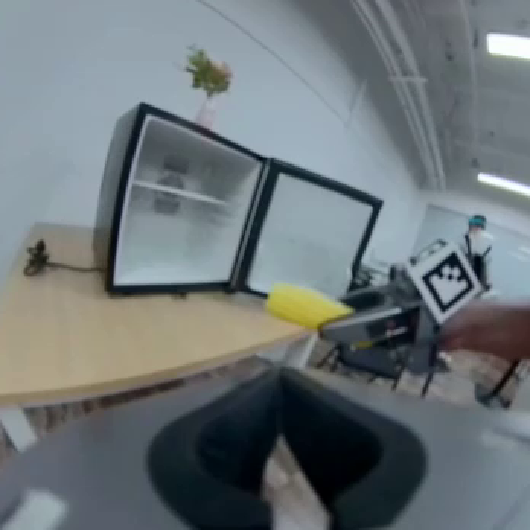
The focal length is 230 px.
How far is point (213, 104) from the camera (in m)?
0.667
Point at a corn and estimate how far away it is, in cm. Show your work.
Position in the image: (308, 309)
Endpoints: (301, 327), (314, 291)
Size in pixels = √((314 − 301)² + (327 − 291)²) = 38 px
True size ≈ 4.8 cm
Distance from the camera = focal length × true size / size in pixels = 230 × 4.8 / 38 = 29.1 cm
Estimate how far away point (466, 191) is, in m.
3.974
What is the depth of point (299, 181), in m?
0.709
